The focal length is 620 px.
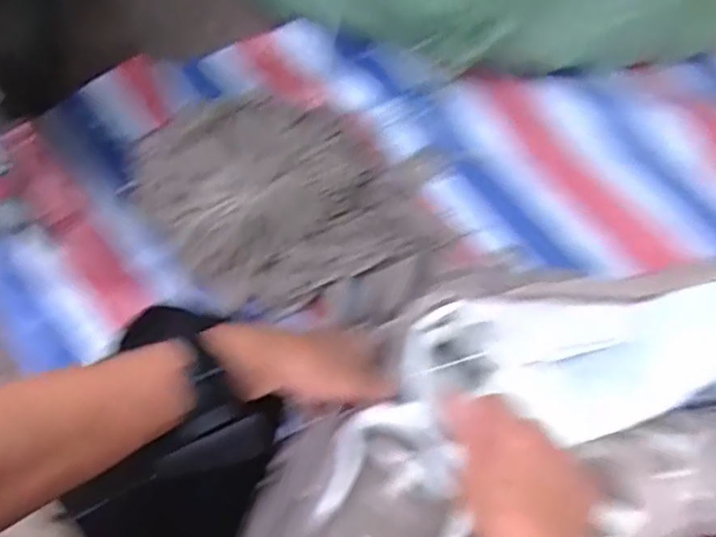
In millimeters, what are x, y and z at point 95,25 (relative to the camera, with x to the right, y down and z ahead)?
(-434, -401, 991)

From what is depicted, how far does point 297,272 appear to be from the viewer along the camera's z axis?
2.670 ft

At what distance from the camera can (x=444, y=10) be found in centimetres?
84.1

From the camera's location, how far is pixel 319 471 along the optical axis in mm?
429

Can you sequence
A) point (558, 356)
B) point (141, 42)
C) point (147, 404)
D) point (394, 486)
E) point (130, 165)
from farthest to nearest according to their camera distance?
point (141, 42), point (130, 165), point (558, 356), point (394, 486), point (147, 404)

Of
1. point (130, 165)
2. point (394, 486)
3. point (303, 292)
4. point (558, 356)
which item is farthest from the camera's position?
point (130, 165)

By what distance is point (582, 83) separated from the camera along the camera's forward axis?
978mm

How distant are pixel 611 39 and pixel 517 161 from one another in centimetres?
22.7

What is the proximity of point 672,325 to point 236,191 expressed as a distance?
0.490 meters

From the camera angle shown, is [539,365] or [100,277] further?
[100,277]

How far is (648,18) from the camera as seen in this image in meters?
0.926

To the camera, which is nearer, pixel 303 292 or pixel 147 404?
pixel 147 404

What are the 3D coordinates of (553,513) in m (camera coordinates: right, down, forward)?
(0.111, 0.140, 0.362)

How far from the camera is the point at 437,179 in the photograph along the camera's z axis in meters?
0.961

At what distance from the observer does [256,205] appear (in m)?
0.748

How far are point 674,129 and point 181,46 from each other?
875 millimetres

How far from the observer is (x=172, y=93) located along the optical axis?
95.4 cm

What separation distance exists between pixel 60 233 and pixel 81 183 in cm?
8.7

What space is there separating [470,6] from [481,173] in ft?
0.789

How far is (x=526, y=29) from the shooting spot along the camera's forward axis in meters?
0.892

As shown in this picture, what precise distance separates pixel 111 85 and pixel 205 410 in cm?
73.0

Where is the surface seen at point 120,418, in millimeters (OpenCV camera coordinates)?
(-132, 84, 335)

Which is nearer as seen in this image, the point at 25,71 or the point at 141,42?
the point at 25,71
